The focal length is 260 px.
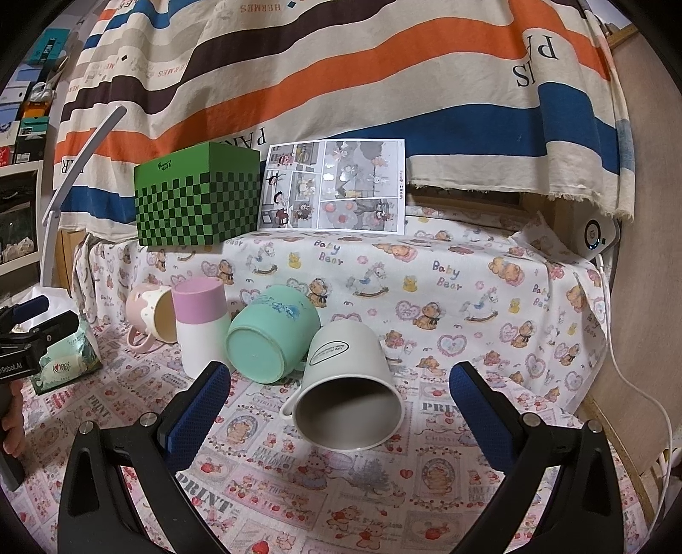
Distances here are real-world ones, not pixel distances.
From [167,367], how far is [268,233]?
0.232 meters

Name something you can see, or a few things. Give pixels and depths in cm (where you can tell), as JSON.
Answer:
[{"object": "tissue pack", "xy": [68, 358]}, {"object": "green checkered box", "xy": [198, 196], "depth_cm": 28.0}, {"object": "purple-and-white cup", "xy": [200, 326], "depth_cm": 25.1}, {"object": "pale grey cup", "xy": [348, 383]}, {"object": "pink-and-white cup", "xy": [154, 313], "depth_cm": 28.9}, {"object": "mint cup", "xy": [271, 330], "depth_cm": 24.5}]

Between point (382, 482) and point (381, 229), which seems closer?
point (382, 482)

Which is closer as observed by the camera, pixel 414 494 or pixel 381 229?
pixel 414 494

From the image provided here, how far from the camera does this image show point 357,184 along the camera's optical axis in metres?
0.371

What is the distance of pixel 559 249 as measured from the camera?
294mm

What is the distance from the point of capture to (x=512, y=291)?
0.252 m

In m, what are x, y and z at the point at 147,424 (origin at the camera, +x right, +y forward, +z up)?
(-0.060, 0.057, -0.043)

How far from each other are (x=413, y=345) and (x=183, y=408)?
27.7 cm

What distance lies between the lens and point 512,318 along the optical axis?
0.855ft

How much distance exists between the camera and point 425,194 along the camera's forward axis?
1.191ft

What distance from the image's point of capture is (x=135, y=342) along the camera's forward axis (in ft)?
0.991

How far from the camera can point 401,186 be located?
36.3 cm

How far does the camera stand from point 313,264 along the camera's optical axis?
29.5 cm

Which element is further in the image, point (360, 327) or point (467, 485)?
point (360, 327)

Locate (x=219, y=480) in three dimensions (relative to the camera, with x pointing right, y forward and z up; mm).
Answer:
(-93, 145, -148)

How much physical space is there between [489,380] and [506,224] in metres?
0.238

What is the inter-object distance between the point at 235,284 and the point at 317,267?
12.2cm
